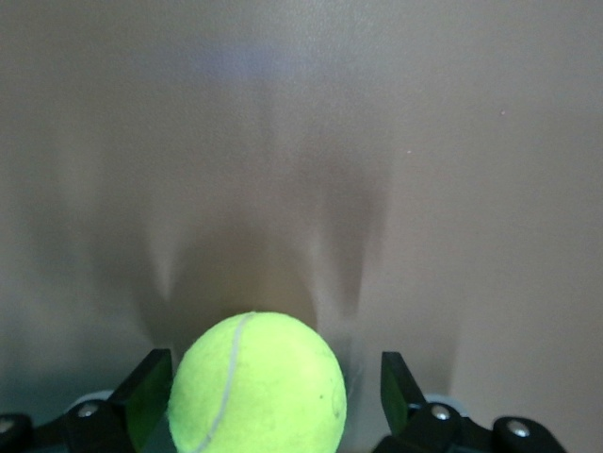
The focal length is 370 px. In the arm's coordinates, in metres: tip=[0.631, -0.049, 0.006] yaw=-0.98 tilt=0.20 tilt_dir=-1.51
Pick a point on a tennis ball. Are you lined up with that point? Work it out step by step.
Tennis ball: at (257, 385)
Spot straight below the gripper: (279, 361)
Offset right in the picture ≈ -0.011 m
Offset up in the picture ≈ 0.010 m, after correcting for the viewing angle (in raw pixels, the point is below the landing spot)
Picture right, in the arm's axes = (cos(yaw), sin(yaw)) = (cos(-0.98), sin(-0.98)) = (0.557, -0.830)
Picture up, in the arm's axes = (-sin(yaw), cos(yaw)) = (0.830, 0.557)
Move = offset right × picture right + offset up × picture up = -0.011 × (0.557, -0.830) + 0.010 × (0.830, 0.557) = (0.002, 0.015) m
Goal = tip + move = (0.631, -0.049) + (0.002, 0.015) = (0.633, -0.034) m
Distance to move = √(0.002² + 0.015²) = 0.015 m
Lined up (within 0.02 m)? 0.015 < 0.02, so yes
